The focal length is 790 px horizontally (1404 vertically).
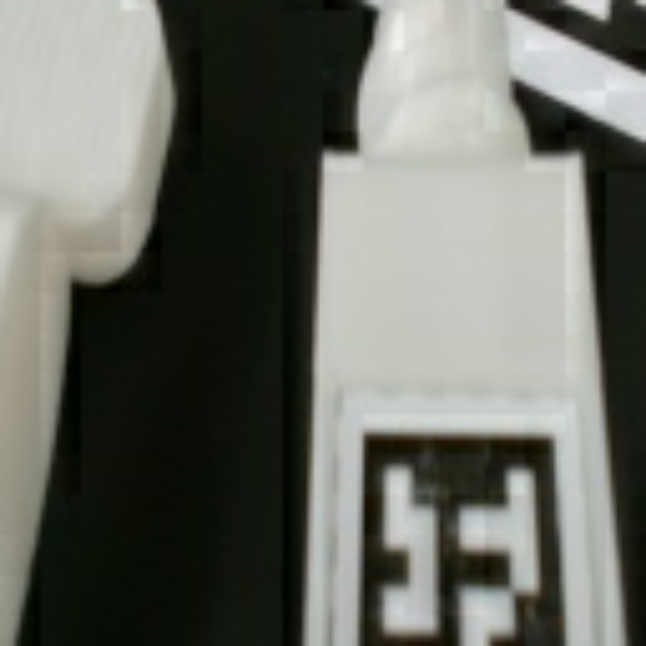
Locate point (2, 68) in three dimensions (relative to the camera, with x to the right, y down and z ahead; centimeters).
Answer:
(-6.2, -2.8, 16.6)

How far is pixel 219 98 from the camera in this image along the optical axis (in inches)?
7.47

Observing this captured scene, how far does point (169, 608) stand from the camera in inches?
6.12

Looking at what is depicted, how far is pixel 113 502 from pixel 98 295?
0.028 meters

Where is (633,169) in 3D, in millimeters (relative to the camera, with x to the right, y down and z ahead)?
(72, -20, 179)

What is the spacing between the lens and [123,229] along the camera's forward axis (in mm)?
161

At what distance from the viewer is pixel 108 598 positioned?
0.514ft

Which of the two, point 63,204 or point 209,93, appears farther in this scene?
point 209,93

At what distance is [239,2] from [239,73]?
0.040 feet

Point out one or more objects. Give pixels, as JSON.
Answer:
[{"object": "leg", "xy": [466, 330]}]

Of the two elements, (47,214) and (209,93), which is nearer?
(47,214)

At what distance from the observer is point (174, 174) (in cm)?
18.4

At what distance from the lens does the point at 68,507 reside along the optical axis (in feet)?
0.533

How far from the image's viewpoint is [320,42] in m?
0.194

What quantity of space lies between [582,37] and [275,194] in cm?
7.8

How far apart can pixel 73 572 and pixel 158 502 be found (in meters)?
0.017

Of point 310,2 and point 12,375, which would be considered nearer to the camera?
point 12,375

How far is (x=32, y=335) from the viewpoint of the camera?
0.153m
